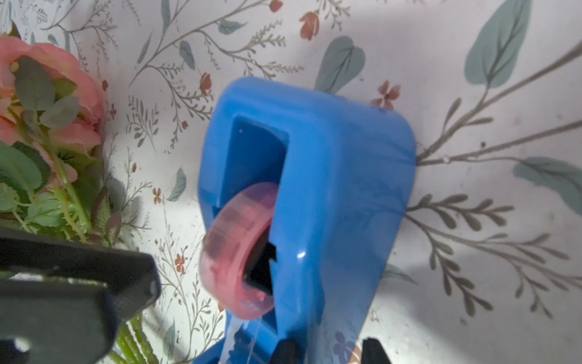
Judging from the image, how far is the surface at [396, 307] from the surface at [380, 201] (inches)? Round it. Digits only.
2
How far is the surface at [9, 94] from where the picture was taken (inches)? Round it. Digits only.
10
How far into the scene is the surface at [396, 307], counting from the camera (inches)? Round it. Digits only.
4
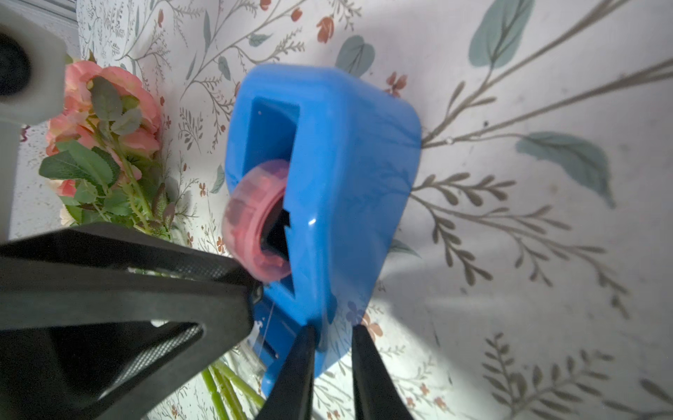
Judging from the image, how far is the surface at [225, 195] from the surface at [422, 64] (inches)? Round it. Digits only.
6
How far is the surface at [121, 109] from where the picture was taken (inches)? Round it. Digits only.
9
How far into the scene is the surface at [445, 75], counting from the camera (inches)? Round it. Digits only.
3
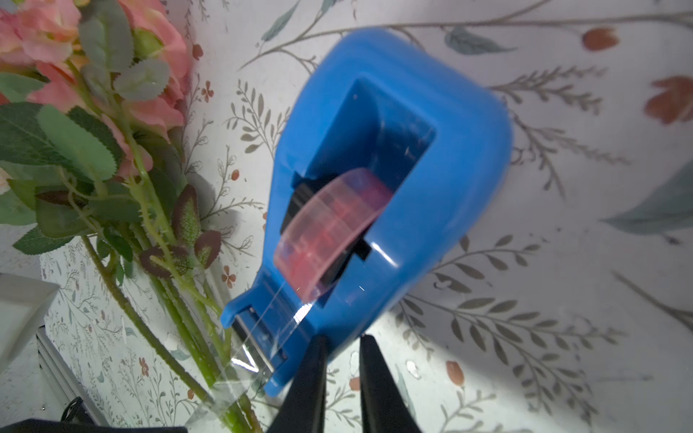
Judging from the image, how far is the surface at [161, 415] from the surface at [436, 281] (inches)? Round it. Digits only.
12
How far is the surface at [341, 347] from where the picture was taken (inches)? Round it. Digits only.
3
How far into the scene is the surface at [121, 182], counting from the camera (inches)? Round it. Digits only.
6
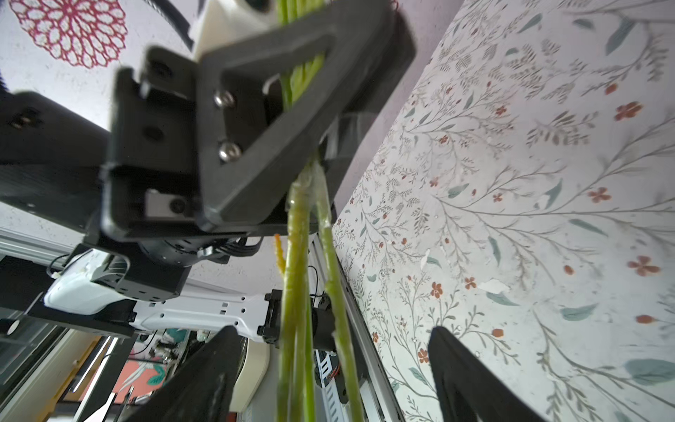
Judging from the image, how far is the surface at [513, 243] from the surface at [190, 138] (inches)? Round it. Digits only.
12
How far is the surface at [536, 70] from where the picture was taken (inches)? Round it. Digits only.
12
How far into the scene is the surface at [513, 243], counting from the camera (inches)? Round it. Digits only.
10
